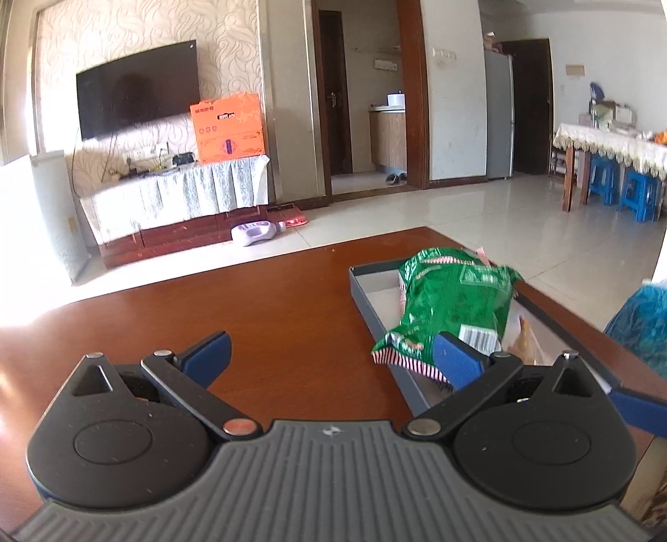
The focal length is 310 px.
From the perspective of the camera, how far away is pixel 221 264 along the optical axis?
160.3 cm

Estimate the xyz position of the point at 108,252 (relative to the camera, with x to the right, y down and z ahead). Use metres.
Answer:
(-1.438, -0.057, 1.613)

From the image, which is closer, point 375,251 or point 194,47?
point 375,251

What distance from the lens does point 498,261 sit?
1.437 metres

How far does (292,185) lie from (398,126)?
1.538 metres

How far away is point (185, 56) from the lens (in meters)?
1.604

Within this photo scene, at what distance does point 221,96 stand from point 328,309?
209.4 cm

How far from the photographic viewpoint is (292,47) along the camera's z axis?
1.887 m

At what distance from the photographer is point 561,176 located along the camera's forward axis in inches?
135.49

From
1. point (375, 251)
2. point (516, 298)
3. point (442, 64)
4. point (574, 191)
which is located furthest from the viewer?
point (574, 191)

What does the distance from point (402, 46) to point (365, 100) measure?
1.130m

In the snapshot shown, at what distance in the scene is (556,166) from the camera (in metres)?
3.438

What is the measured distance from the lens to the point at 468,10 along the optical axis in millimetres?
2214

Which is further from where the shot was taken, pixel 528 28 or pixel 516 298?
pixel 528 28

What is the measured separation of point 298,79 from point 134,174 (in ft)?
4.489

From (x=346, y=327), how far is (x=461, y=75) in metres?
3.129

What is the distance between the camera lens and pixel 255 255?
5.500 feet

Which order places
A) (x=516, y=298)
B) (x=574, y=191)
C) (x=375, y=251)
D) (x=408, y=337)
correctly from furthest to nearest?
(x=574, y=191)
(x=375, y=251)
(x=516, y=298)
(x=408, y=337)

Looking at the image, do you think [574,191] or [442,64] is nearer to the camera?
[442,64]

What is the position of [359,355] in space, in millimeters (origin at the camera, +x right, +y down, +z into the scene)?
(26, 98, 316)

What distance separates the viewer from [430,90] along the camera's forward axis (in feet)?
8.060

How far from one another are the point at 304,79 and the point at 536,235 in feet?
6.406

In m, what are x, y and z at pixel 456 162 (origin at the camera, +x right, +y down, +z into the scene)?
(1.226, -1.001, 2.873)
